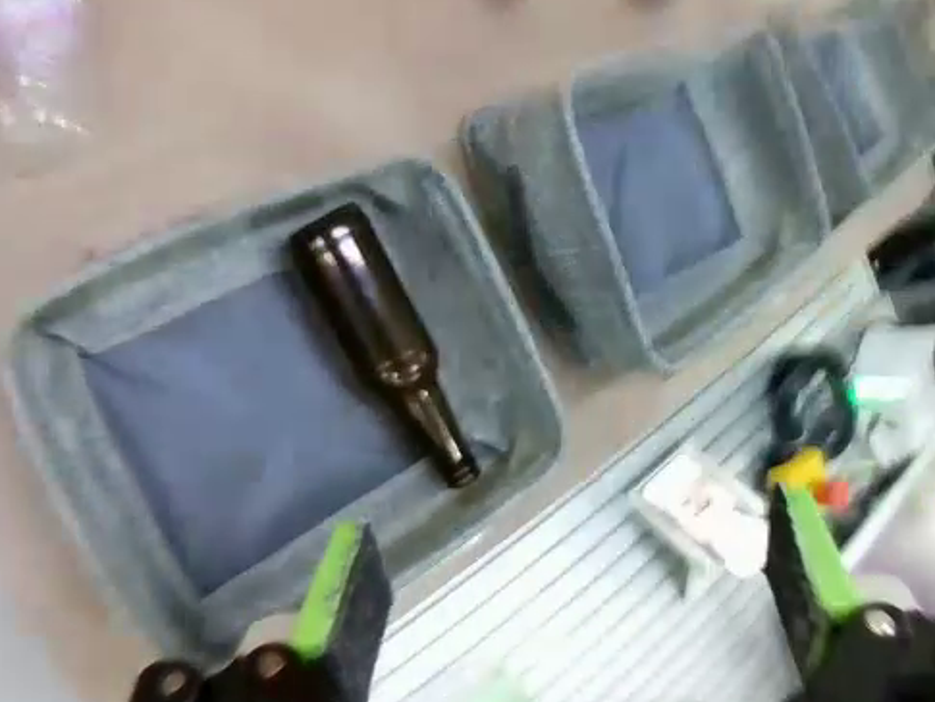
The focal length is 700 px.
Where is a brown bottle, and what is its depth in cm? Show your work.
Position in the image: (344, 265)
Endpoints: (320, 219), (461, 485)
Apparent span = sqrt((461 - 320)^2 + (485 - 219)^2) = 301 px
Physical span ≈ 19.0 cm
Distance from the camera = focal length * physical span / apparent span = 700 * 19.0 / 301 = 44.2 cm
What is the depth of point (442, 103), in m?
0.51
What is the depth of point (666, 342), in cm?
52.6
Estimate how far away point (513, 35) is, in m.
0.55
